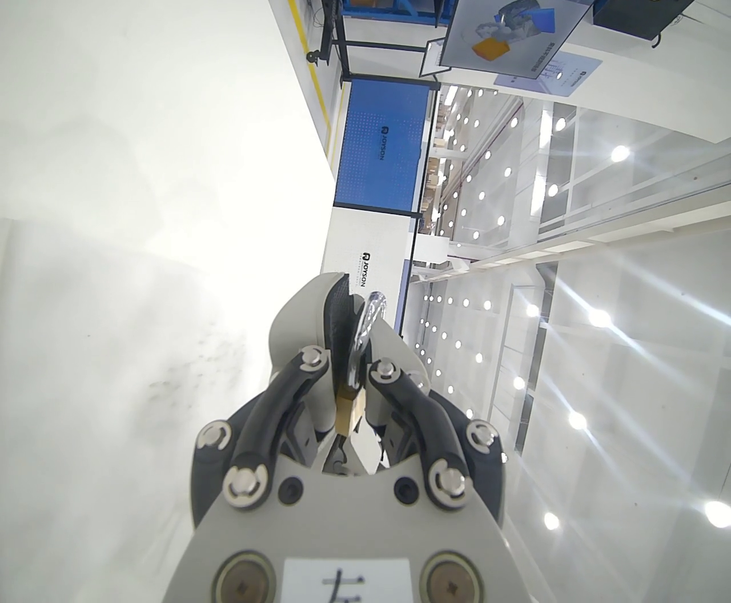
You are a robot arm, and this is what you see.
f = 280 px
- the spot at (x=360, y=289) range from camera: 315 centimetres
- the spot at (x=592, y=306) range from camera: 391 centimetres
- the spot at (x=534, y=282) range from camera: 485 centimetres
